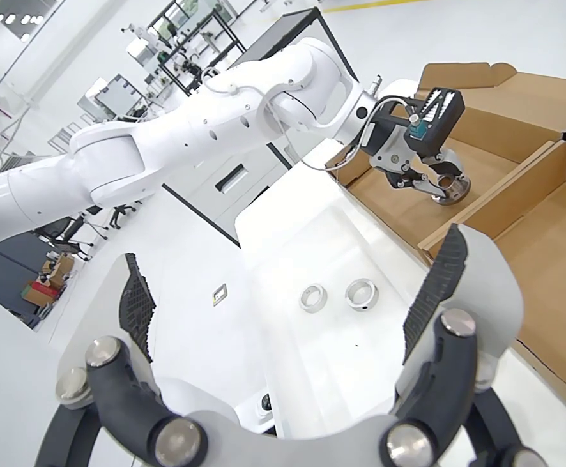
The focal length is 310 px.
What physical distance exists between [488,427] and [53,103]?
6.75m

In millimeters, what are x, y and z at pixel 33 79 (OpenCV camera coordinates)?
(-4045, -2468, 4923)

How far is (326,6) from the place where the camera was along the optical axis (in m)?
4.61

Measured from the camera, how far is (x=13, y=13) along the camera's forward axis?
14.694 ft

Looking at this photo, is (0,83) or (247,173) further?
(0,83)

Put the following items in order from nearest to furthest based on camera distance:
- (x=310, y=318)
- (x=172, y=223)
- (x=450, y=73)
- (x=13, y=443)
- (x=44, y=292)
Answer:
(x=13, y=443)
(x=310, y=318)
(x=450, y=73)
(x=172, y=223)
(x=44, y=292)

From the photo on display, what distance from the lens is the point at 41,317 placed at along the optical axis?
4.07m

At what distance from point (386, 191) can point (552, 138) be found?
263 millimetres

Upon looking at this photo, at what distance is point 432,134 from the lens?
1.040 ft

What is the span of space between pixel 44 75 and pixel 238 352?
5.87 m

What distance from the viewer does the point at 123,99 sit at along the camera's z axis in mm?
4998

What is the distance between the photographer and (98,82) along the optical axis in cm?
510.7

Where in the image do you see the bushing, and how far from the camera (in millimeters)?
(454, 187), 433 millimeters

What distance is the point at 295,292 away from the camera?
1.861 ft

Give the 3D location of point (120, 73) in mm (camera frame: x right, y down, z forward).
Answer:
(-2720, -2611, 5097)

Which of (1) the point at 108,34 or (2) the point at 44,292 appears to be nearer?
(2) the point at 44,292

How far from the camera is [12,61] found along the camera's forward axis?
4.77 metres

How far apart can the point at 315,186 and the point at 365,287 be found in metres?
0.33
